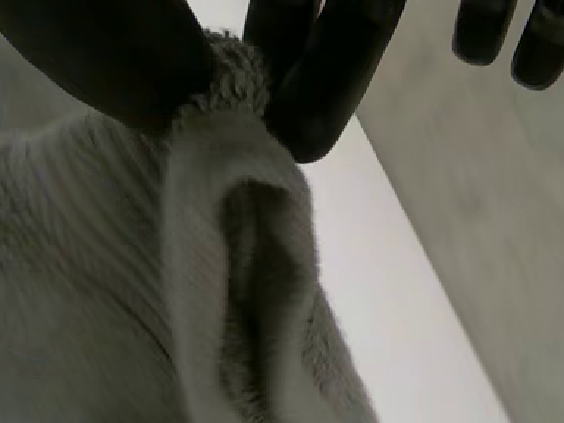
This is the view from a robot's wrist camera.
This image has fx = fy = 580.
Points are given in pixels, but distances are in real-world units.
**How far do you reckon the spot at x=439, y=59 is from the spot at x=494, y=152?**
Approximately 132 millimetres

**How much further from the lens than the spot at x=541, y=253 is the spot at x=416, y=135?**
Approximately 99 millimetres

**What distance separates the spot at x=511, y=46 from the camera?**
Approximately 627 millimetres

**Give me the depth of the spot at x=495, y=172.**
Approximately 620 millimetres

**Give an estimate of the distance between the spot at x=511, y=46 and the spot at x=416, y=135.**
Approximately 143 millimetres

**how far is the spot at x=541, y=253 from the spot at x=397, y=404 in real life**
Approximately 257 millimetres

